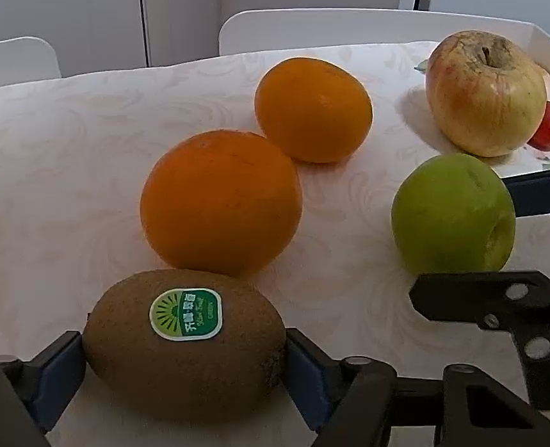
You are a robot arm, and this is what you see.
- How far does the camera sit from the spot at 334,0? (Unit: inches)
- About 20.6 inches.
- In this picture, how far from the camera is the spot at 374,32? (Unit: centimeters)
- Its depth is about 31.9 centimeters.
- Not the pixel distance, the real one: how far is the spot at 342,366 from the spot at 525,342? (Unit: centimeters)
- Straight line: 5.0 centimeters.
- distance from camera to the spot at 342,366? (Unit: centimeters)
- Around 11.0 centimeters.
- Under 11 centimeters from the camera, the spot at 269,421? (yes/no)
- no
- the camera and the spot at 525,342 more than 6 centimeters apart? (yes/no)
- yes
